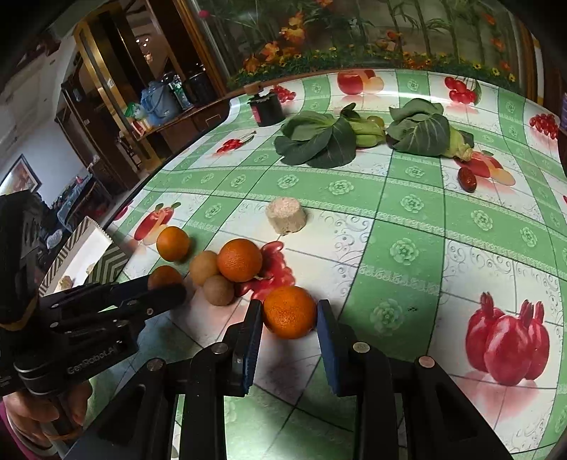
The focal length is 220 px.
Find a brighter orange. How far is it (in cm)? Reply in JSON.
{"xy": [290, 312], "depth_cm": 10.9}
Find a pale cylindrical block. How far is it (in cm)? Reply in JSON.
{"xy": [286, 216], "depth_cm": 16.4}
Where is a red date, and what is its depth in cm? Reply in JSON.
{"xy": [467, 179], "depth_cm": 14.3}
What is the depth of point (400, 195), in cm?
16.8
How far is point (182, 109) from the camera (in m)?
1.25
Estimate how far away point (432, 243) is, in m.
0.13
